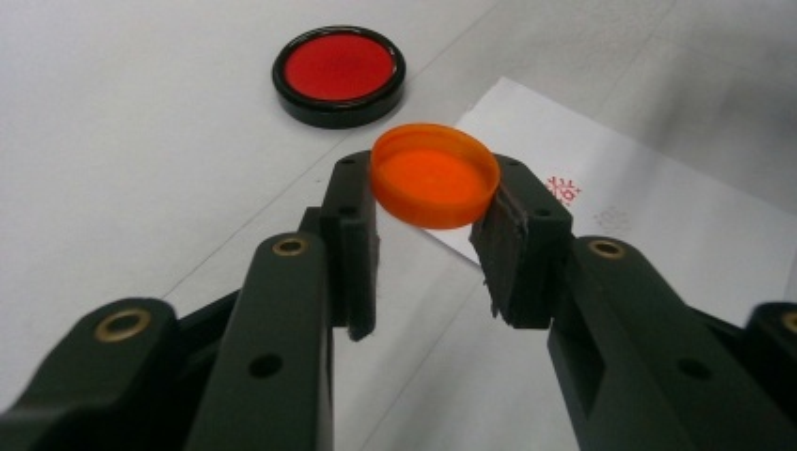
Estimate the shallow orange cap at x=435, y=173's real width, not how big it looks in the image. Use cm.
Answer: 2.5 cm
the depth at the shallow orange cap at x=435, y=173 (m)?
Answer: 0.080 m
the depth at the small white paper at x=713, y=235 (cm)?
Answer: 17.3 cm
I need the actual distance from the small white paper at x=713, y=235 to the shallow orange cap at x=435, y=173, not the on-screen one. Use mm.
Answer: 158 mm
